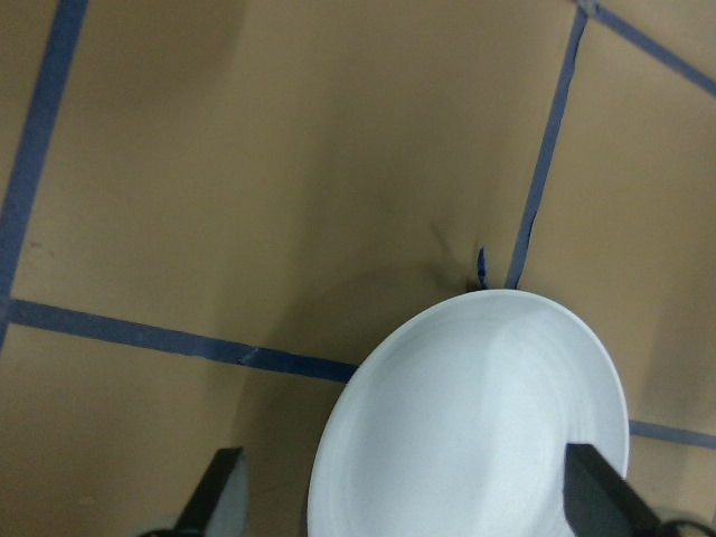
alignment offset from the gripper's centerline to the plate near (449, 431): 35mm right, 45mm down
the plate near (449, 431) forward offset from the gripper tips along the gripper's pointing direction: 122mm
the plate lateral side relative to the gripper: right
